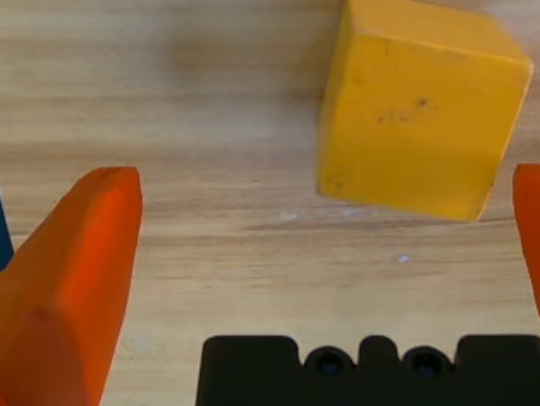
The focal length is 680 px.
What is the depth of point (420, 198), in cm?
15.5
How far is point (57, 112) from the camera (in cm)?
18.9
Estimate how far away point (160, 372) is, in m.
0.23
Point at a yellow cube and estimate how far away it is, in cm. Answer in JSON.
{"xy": [422, 105], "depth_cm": 14.5}
